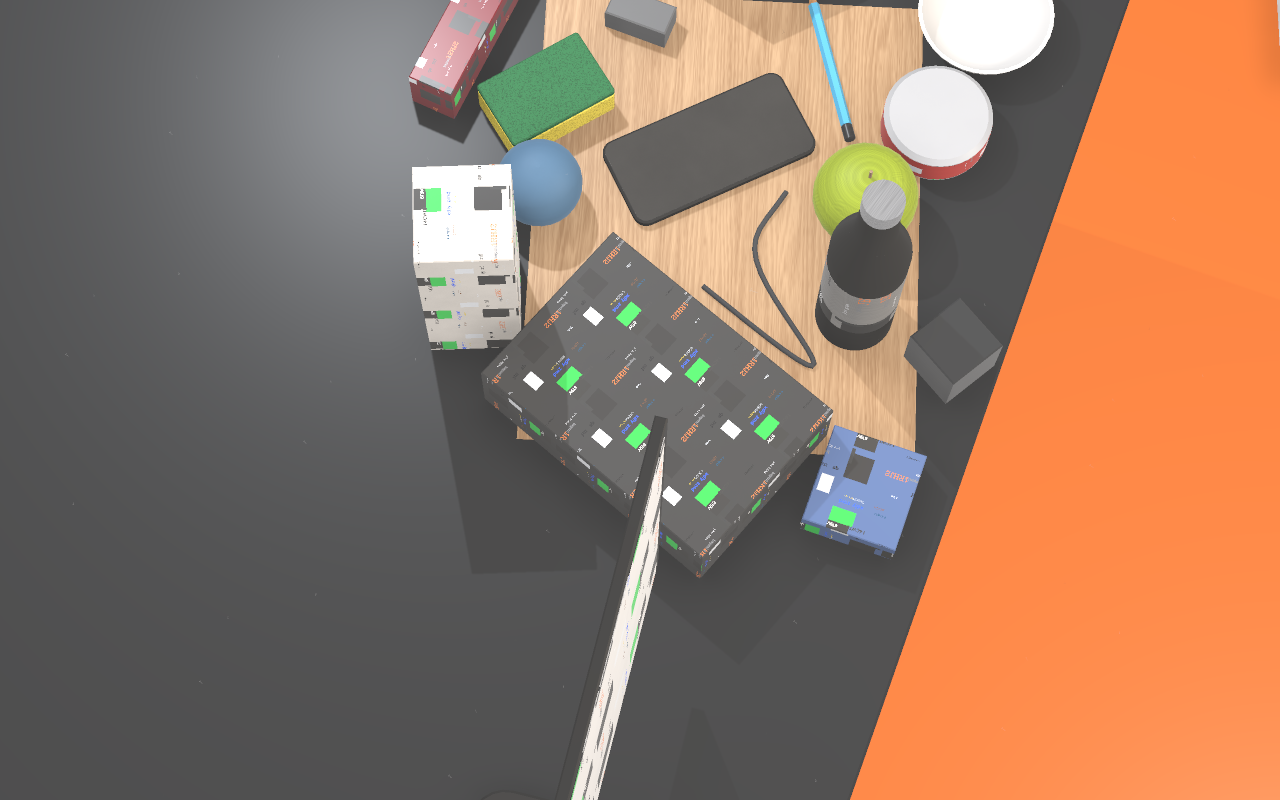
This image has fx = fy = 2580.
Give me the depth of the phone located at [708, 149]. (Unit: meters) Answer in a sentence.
It's 2.01 m away.
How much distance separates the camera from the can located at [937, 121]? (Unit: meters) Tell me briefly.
1.99 m, roughly.
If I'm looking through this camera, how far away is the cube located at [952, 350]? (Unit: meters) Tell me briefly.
1.92 m from the camera.
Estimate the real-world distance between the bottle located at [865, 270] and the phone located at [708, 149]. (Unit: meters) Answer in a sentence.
I'd say 0.24 m.
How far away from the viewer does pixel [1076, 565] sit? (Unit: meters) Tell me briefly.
2.78 m or so.
